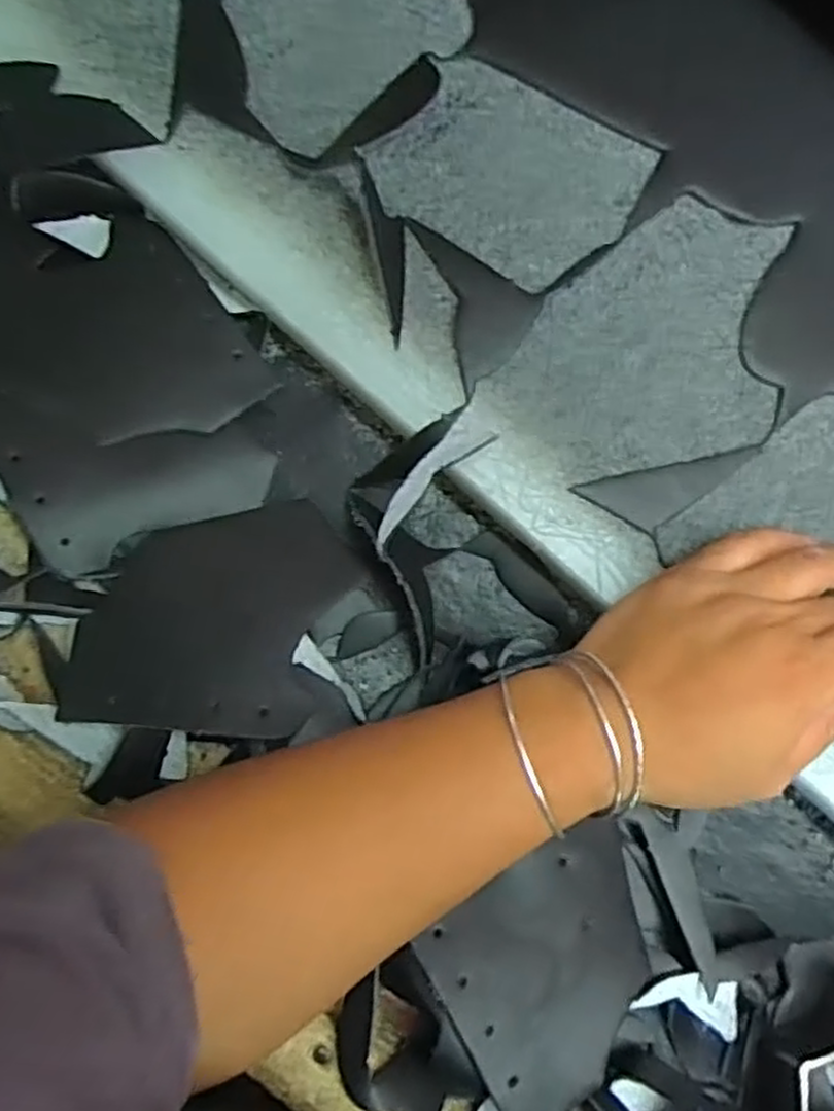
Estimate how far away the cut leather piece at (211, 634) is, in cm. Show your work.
Edge pixels: (60, 719), (356, 557)
Physical size ~ 14.6 cm
Size in the image = sqrt((356 - 60)**2 + (719 - 557)**2) = 337 px
Focal length ~ 800 px
Depth = focal length * physical size / size in the image = 800 * 14.6 / 337 = 34.7 cm
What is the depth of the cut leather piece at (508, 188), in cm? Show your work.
Edge pixels: (403, 123), (617, 235)
Physical size ~ 10.3 cm
Size in the image = sqrt((617 - 403)**2 + (235 - 123)**2) = 242 px
Depth = focal length * physical size / size in the image = 800 * 10.3 / 242 = 34.0 cm
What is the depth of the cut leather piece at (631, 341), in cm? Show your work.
Edge pixels: (475, 396), (778, 394)
Physical size ~ 12.8 cm
Size in the image = sqrt((778 - 475)**2 + (396 - 394)**2) = 303 px
Depth = focal length * physical size / size in the image = 800 * 12.8 / 303 = 33.8 cm
